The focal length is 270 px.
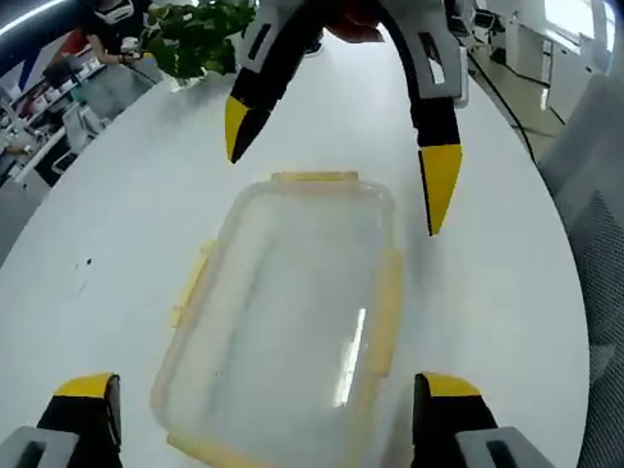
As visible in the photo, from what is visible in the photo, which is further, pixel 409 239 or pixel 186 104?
pixel 186 104

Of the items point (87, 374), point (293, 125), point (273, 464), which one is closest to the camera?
point (273, 464)

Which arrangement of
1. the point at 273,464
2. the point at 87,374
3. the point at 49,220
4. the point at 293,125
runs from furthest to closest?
1. the point at 49,220
2. the point at 293,125
3. the point at 87,374
4. the point at 273,464

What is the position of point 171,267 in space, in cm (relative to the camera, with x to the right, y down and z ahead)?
(-14.6, 3.4, 25.6)

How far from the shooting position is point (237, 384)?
0.565 ft

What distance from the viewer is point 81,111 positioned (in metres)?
1.72

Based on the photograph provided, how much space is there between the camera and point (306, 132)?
36.2 cm

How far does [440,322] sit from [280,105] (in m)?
0.42

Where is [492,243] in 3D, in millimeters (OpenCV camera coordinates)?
(163, 6, 203)

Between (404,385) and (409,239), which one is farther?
(409,239)

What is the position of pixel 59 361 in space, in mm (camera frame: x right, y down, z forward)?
(-315, 158, 199)

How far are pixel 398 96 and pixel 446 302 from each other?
347mm

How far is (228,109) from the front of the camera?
0.17 metres

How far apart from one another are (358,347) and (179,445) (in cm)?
15.9

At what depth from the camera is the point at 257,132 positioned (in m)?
0.18

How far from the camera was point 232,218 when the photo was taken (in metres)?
0.28

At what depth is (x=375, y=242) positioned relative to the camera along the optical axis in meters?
0.23

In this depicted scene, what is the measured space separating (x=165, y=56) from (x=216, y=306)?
60.2 centimetres

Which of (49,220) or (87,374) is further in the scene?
(49,220)

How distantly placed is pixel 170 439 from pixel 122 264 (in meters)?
0.23

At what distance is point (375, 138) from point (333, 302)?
0.22 metres

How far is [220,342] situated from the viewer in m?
0.20

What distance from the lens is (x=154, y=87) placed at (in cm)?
101.9
